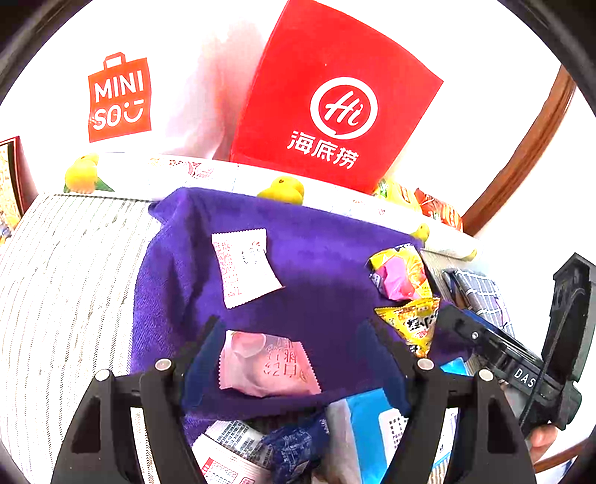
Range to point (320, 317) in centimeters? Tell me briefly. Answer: The depth at point (320, 317) is 21.4 centimetres.
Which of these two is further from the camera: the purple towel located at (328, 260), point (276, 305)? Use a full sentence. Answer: From the camera's viewpoint, the farther of the purple towel located at (328, 260) and point (276, 305) is the purple towel located at (328, 260).
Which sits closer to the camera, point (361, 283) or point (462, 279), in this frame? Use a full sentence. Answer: Between point (361, 283) and point (462, 279), the one more in the foreground is point (361, 283).
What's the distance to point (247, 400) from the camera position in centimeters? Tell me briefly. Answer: The range from the camera to point (247, 400) is 12.0 centimetres.
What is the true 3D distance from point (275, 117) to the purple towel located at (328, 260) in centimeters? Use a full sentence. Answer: The distance from point (275, 117) to the purple towel located at (328, 260) is 18.4 centimetres.
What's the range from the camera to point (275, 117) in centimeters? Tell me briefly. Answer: From the lens, point (275, 117) is about 23.1 centimetres away.
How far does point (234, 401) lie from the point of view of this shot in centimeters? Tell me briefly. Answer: Point (234, 401) lies at roughly 11.4 centimetres from the camera.
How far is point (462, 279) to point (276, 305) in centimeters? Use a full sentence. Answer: The direct distance between point (462, 279) and point (276, 305) works out to 33.7 centimetres.
